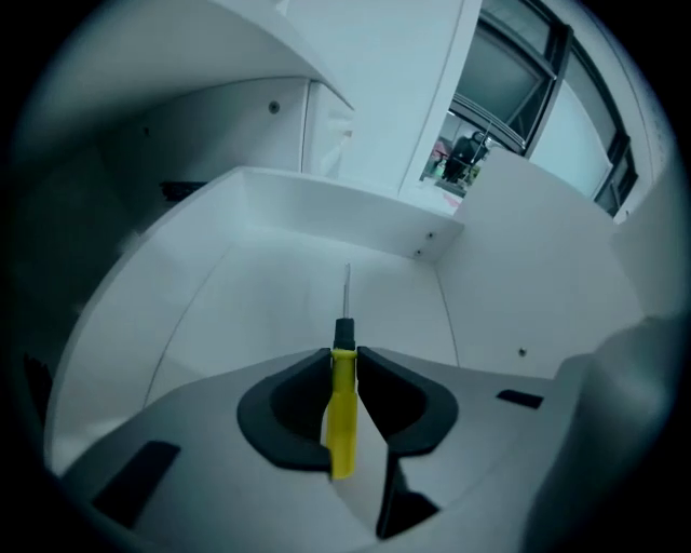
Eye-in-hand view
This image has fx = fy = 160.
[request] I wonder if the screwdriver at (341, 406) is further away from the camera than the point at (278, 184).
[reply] No.
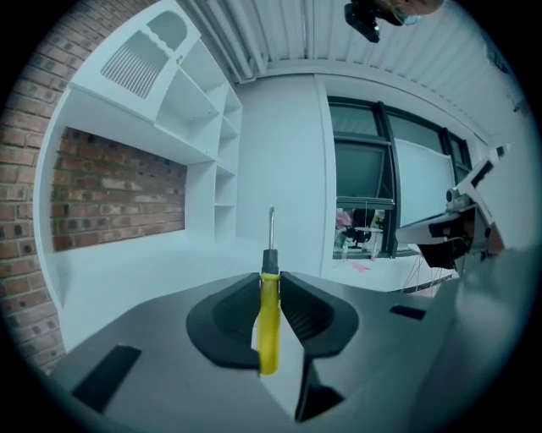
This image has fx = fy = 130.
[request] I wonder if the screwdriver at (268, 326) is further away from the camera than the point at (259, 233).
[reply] No.
